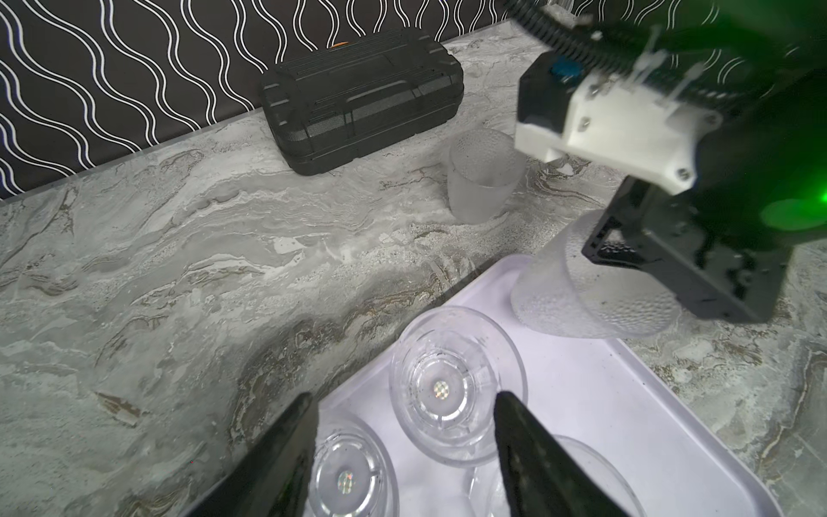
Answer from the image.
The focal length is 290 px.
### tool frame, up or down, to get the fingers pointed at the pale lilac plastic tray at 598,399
down

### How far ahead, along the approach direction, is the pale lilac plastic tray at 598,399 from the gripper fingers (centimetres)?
10.3 cm

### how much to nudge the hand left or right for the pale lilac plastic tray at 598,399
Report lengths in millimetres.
right 165 mm

